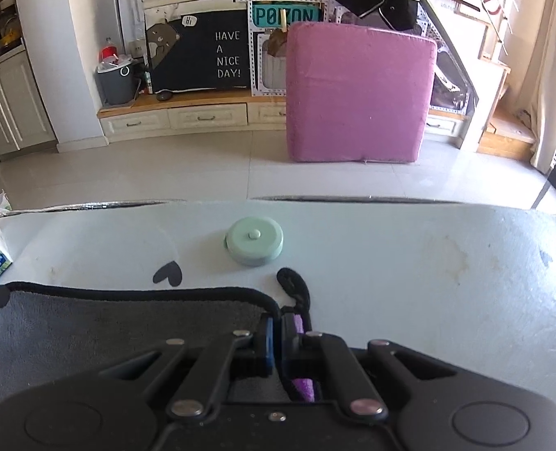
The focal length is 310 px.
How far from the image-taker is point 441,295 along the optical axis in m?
0.237

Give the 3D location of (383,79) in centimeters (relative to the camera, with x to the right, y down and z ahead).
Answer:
(51.3, -72.6, 131.2)

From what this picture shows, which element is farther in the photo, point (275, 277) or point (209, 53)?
point (209, 53)

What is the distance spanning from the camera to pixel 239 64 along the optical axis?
5.089 feet

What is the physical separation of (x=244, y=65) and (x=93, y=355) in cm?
169.8

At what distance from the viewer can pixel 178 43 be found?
4.752 ft

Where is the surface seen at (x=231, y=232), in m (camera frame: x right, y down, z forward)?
(-0.041, 0.006, 0.269)

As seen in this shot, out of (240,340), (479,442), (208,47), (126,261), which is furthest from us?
(208,47)

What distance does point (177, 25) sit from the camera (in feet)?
4.488

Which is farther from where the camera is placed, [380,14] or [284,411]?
[380,14]

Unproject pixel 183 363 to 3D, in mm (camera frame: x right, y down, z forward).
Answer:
(-27, 38, 76)

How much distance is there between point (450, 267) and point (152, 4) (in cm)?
183.7

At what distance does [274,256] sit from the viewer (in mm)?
260

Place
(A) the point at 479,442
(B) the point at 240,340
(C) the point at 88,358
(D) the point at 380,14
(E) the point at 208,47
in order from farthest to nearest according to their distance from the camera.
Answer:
(E) the point at 208,47, (D) the point at 380,14, (C) the point at 88,358, (B) the point at 240,340, (A) the point at 479,442

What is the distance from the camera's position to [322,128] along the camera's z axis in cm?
147.8

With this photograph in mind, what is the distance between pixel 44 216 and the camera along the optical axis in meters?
0.303

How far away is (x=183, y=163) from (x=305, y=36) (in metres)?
0.928

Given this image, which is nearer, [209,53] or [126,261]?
[126,261]

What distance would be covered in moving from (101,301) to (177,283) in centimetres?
7.2

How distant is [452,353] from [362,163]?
1.526 metres

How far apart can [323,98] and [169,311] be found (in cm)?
137.4

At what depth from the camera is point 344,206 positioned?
1.019 feet

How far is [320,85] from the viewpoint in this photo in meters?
1.329
